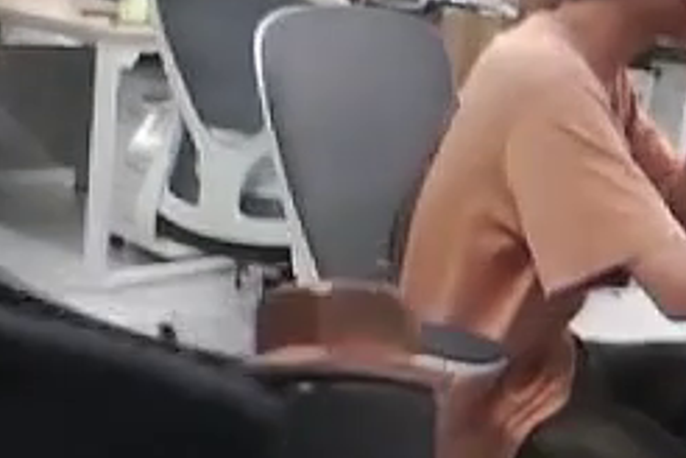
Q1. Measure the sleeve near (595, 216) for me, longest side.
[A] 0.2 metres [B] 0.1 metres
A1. [A] 0.2 metres

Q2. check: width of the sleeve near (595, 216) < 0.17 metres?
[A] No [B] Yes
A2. [B] Yes

